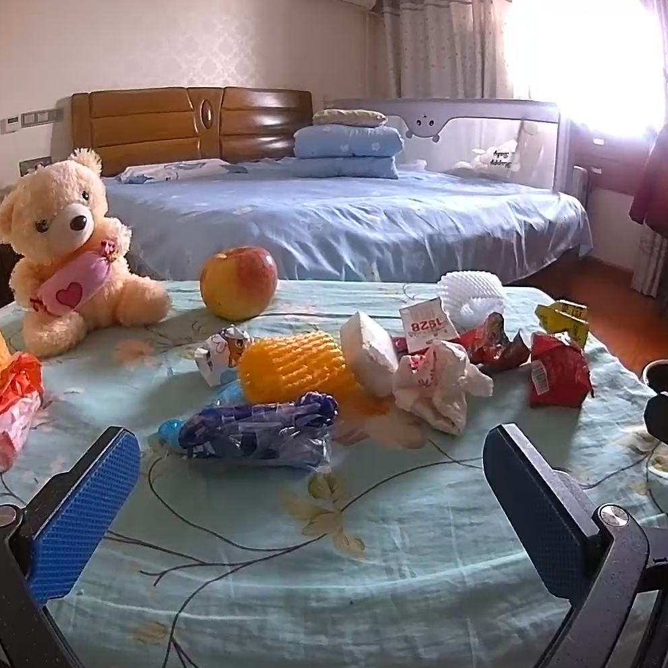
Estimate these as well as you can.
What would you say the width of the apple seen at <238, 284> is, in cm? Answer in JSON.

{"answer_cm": 9.3}

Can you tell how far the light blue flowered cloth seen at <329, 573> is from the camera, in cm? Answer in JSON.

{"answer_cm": 19.0}

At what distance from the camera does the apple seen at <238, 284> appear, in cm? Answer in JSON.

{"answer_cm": 46.3}

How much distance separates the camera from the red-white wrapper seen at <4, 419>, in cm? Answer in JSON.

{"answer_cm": 24.6}

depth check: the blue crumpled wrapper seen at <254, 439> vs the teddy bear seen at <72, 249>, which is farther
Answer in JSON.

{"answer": "teddy bear"}

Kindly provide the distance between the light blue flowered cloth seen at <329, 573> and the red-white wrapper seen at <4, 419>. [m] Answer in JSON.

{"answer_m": 0.253}

